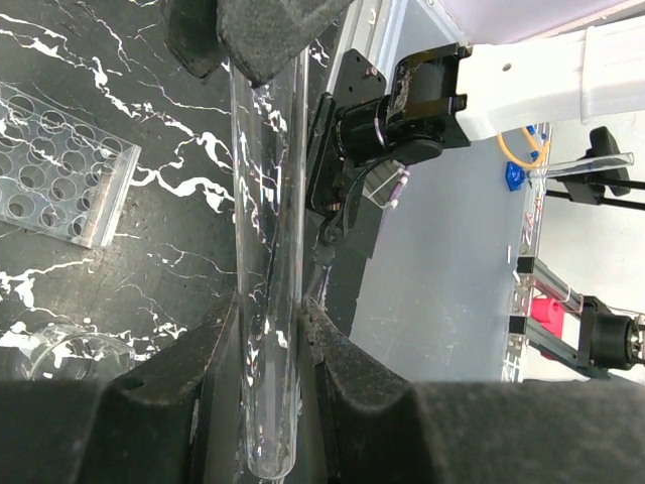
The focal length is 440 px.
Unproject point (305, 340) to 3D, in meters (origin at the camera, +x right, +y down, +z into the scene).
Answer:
(-0.004, 0.022, 0.099)

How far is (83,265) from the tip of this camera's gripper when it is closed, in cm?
21.1

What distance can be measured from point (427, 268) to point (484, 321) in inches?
6.89

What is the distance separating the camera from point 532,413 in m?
0.03

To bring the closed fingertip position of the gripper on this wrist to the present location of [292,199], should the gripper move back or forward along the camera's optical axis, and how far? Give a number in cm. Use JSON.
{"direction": "back", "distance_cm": 3.4}

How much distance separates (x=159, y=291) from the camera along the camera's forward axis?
334mm

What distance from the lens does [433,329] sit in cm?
60.5

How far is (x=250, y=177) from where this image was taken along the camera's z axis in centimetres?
10.9

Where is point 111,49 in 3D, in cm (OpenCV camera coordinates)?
(-16.0, -14.6, 31.5)

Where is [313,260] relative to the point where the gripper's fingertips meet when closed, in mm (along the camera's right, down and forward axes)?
(8, 0, 306)

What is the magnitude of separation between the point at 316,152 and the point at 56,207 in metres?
0.26

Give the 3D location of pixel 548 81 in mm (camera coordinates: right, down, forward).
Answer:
(164, -118, 336)

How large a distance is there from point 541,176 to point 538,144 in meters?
0.06

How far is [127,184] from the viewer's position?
0.32m

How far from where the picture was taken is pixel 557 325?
0.90 m

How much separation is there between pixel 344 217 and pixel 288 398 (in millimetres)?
342

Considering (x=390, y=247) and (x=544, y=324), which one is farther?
(x=544, y=324)

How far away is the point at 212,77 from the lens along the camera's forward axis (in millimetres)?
378

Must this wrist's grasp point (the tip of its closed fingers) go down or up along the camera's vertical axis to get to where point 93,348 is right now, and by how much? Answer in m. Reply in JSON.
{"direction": "down", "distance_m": 0.057}

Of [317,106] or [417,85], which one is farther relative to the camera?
[317,106]

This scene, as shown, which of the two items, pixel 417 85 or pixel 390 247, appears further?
pixel 390 247

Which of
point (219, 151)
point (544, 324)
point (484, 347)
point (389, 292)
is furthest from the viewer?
point (544, 324)

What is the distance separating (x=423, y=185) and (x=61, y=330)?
1.535 ft

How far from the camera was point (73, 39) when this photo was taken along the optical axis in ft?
0.97

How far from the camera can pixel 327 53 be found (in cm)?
48.3

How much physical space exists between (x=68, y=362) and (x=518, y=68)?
15.61 inches

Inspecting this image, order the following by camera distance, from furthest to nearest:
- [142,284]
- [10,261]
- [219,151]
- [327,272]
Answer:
[327,272], [219,151], [142,284], [10,261]
